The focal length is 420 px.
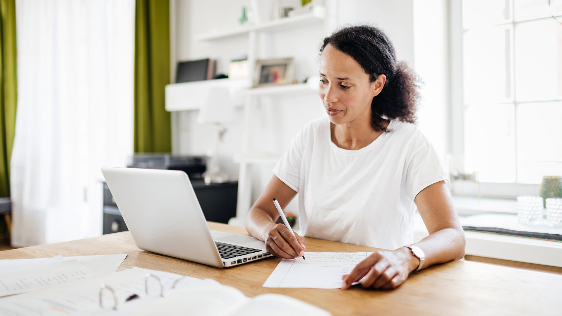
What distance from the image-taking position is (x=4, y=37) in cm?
377

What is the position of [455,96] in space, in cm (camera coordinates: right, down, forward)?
(93, -32, 225)

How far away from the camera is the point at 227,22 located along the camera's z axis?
304 cm

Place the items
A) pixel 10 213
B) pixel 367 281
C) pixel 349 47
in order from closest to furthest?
1. pixel 367 281
2. pixel 349 47
3. pixel 10 213

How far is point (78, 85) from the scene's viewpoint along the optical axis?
3451 millimetres

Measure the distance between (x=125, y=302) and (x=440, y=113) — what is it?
194cm

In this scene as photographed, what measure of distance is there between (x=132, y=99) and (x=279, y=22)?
4.79 ft

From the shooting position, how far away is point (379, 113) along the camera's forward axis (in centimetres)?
145

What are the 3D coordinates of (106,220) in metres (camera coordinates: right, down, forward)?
(-1.15, 0.41, 2.77)

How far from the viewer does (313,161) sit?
4.82 feet

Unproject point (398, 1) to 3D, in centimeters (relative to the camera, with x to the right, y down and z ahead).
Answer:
(58, -78, 209)

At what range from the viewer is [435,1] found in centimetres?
220

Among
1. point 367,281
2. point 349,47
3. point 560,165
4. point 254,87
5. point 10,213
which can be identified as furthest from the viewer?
point 10,213

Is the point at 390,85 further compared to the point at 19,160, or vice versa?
the point at 19,160

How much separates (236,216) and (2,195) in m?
2.44

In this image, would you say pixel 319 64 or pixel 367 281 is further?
pixel 319 64

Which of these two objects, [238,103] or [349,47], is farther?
[238,103]

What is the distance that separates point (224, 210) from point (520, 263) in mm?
1770

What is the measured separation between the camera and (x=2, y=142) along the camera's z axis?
3797mm

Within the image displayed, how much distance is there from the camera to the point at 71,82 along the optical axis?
346 centimetres

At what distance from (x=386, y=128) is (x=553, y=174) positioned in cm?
113

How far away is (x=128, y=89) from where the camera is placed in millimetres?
3287

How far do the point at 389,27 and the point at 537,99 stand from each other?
794mm
